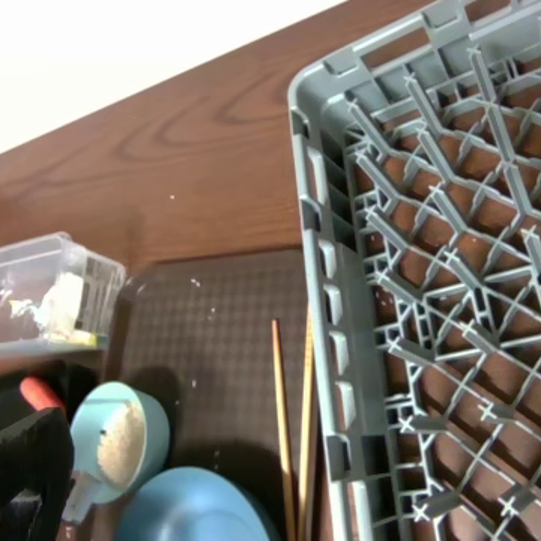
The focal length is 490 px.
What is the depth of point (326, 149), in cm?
47.6
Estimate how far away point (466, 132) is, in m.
0.440
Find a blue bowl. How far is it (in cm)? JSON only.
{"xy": [188, 505], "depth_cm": 47.5}
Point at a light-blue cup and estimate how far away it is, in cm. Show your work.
Location: (95, 490)
Opposite edges: (115, 499), (123, 384)
Apparent size = √((123 − 115)² + (499 − 384)²) = 115 px
Physical size ≈ 11.9 cm
Distance from the camera = focal length × physical size ÷ apparent size = 490 × 11.9 ÷ 115 = 50.7 cm
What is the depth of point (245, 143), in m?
0.605
